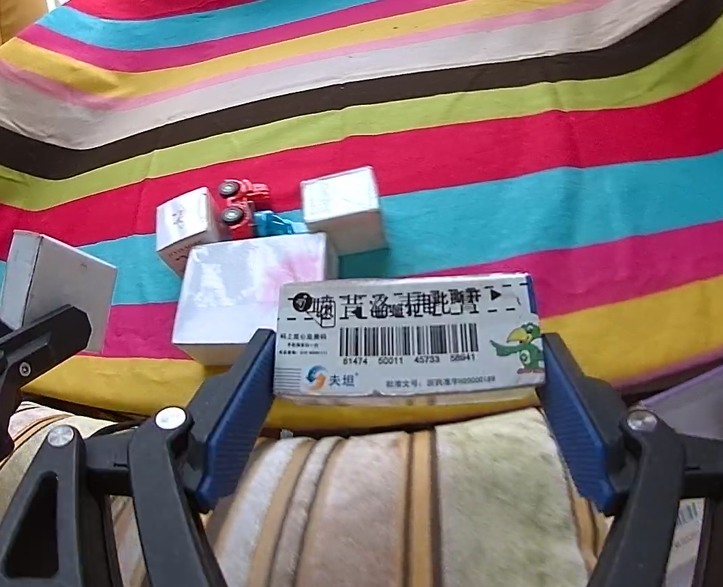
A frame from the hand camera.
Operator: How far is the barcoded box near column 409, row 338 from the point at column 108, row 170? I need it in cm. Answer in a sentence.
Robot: The estimated distance from the point at column 108, row 170 to the barcoded box near column 409, row 338 is 40.7 centimeters.
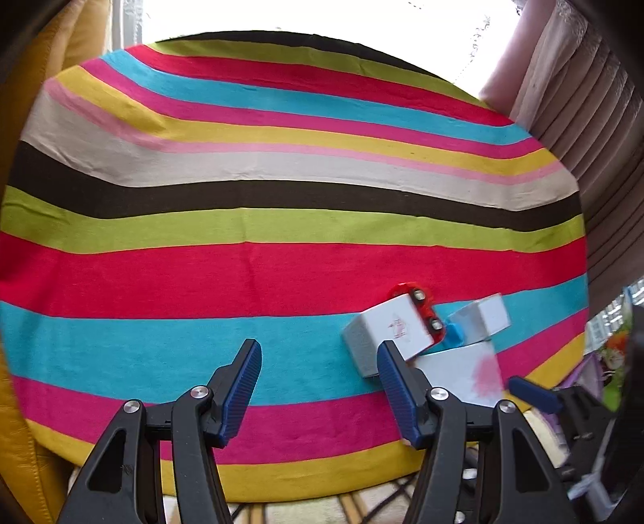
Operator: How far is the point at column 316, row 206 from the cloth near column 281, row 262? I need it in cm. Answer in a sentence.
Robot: The estimated distance from the cloth near column 281, row 262 to the point at column 316, row 206 is 7.7 centimeters.
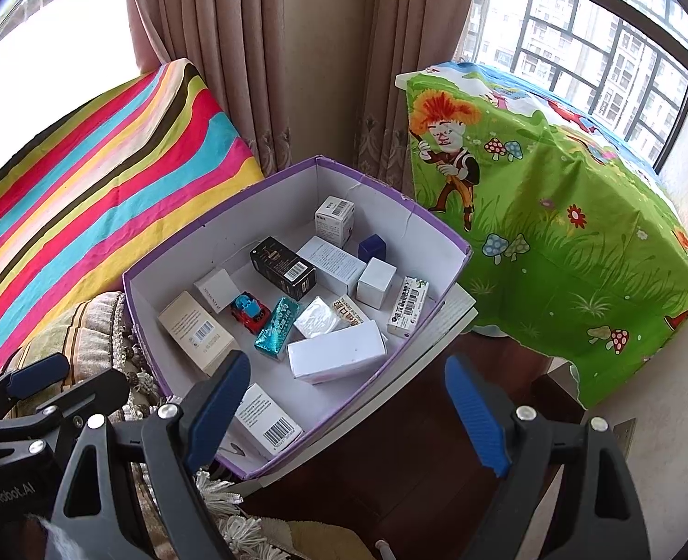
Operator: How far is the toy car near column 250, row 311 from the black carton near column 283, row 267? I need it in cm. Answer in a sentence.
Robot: The estimated distance from the black carton near column 283, row 267 to the toy car near column 250, row 311 is 6.8 centimeters.
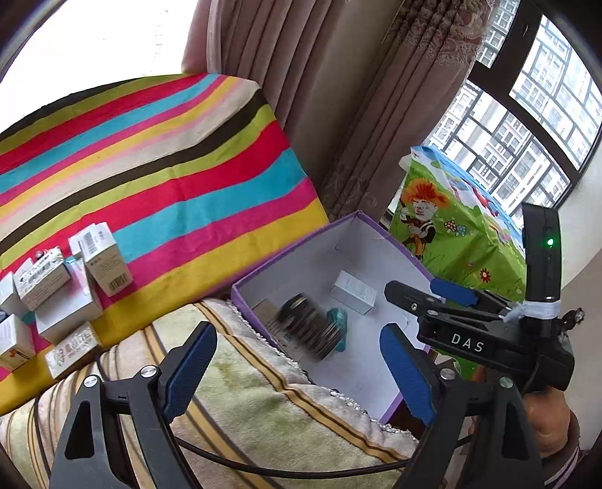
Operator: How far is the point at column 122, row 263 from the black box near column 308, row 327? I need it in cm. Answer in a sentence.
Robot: The estimated distance from the black box near column 308, row 327 to the point at column 122, row 263 is 25.1 centimeters.
